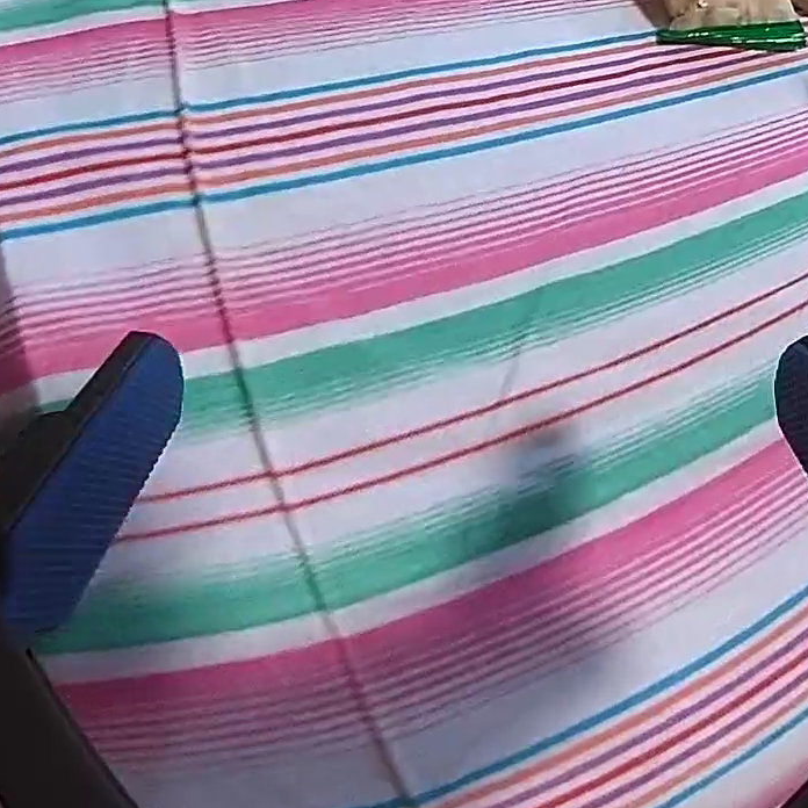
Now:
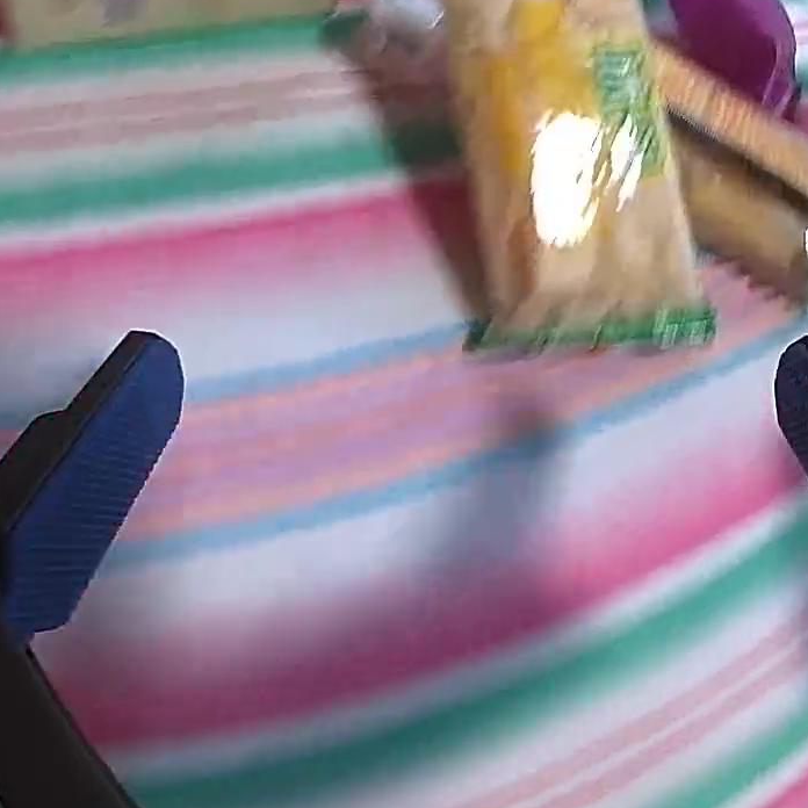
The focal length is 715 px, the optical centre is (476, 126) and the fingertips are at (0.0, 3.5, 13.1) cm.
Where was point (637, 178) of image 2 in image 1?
out of view
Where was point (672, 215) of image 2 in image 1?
out of view
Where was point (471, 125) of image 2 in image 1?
out of view
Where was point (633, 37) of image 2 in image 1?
out of view
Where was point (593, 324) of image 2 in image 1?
[733, 24]
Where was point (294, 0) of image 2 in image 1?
out of view
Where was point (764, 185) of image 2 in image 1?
out of view
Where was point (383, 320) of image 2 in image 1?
[604, 25]
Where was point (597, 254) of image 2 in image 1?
out of view
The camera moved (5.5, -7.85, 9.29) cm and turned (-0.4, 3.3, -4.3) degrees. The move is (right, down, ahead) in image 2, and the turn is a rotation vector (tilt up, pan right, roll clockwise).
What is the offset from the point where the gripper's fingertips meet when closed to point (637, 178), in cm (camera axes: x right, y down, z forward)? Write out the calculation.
Match in image 1: out of view, so can't triangulate
Depth by eye ≈ 16.6 cm
Right of the camera = (x - centre x) · depth / focal length = (637 - 476) · 16.6 / 715 = 3.7 cm
Down from the camera = (y - centre y) · depth / focal length = (178 - 126) · 16.6 / 715 = 1.2 cm
From the fingertips = (right, down, depth) - fingertips = (3.7, 1.2, 16.6) - (0.0, 3.5, 13.1) = (3.7, -2.3, 3.5) cm
Would closing now pinch that exact spot? no
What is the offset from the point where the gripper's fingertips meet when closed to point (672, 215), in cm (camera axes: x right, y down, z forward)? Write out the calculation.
Match in image 1: out of view, so can't triangulate
Depth by eye ≈ 16.8 cm
Right of the camera ≈ 4.8 cm
Down from the camera ≈ 2.1 cm
From the fingertips = (right, down, depth) - fingertips = (4.8, 2.1, 16.8) - (0.0, 3.5, 13.1) = (4.8, -1.4, 3.7) cm
Would closing now pinch that exact spot? no
